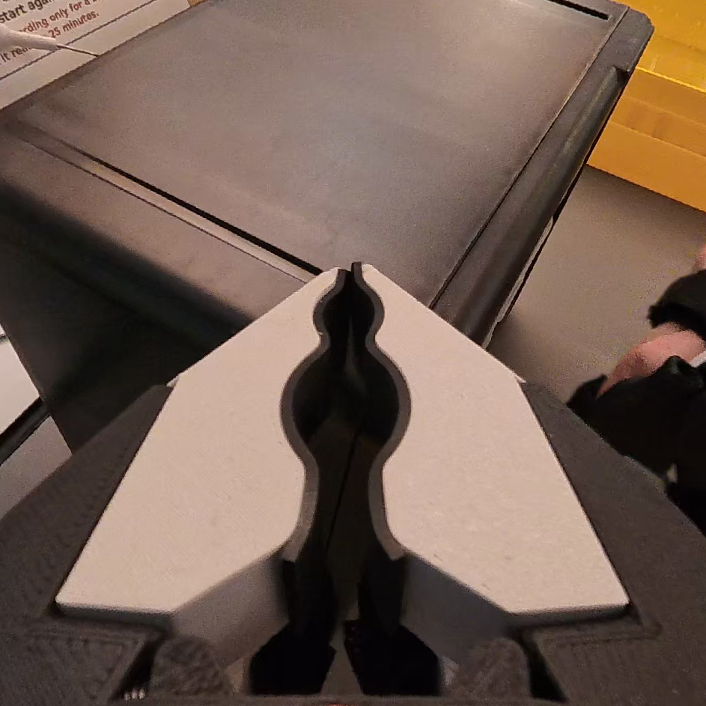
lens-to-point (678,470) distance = 180 millimeters
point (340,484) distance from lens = 175 millimeters
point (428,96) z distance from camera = 209 millimeters
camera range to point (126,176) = 167 millimeters
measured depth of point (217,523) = 75 millimeters
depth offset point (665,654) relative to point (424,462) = -21 millimeters
